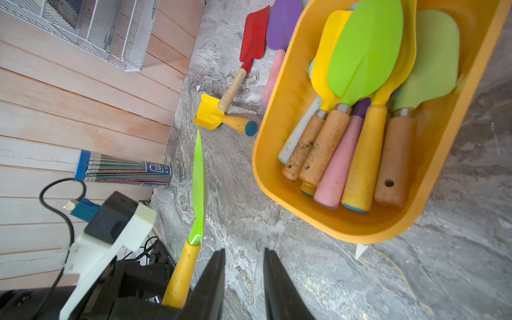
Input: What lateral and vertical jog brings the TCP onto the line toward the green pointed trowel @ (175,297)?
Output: 69 mm to the left and 103 mm down should do it.
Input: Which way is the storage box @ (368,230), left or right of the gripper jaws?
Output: From what I can see, right.
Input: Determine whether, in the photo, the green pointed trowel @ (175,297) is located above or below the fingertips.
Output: In the photo, the green pointed trowel @ (175,297) is below the fingertips.
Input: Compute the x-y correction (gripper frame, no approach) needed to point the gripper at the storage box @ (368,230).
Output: In the gripper's frame, pointing the fingers straight at the storage box @ (368,230) calls for a shift of 101 mm to the right and 28 mm down.
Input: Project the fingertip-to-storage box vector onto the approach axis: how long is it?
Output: About 45 mm along the axis.
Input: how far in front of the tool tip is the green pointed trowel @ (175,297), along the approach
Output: 36 mm along the approach axis.
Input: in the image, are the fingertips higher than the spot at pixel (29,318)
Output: Yes.
